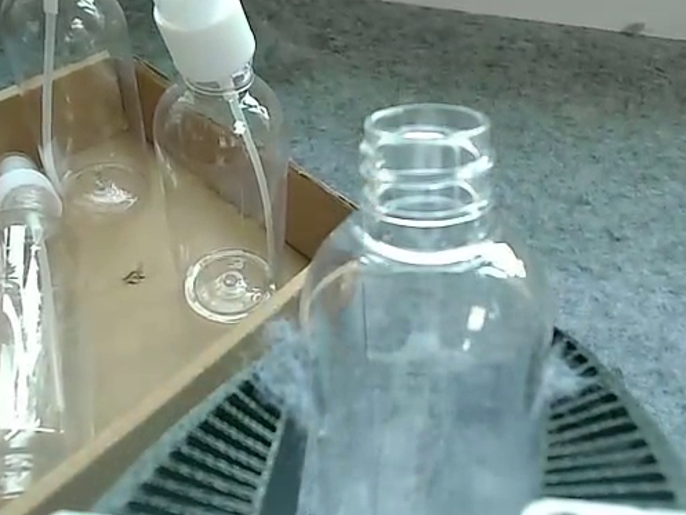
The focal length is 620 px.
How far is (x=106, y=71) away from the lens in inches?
9.14

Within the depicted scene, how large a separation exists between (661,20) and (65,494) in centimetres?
46.4

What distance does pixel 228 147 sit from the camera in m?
0.188

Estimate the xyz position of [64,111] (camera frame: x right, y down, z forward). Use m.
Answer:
(-0.103, -0.054, 0.234)

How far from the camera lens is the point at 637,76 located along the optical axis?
15.90 inches

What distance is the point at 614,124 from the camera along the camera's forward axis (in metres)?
0.365

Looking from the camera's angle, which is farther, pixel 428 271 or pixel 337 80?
pixel 337 80

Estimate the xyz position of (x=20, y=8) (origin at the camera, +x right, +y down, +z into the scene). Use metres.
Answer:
(-0.106, -0.082, 0.207)

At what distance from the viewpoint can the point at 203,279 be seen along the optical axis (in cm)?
24.6

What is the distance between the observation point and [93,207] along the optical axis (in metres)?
0.269

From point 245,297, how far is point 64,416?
8.0 centimetres

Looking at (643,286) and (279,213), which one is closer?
(279,213)

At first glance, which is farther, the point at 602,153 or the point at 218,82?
the point at 602,153

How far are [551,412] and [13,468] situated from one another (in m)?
0.148

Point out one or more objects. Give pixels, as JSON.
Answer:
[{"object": "open-necked clear bottle", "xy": [424, 325]}]

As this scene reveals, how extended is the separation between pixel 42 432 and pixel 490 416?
0.136m

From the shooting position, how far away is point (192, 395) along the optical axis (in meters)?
0.188

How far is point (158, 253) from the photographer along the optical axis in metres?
0.261
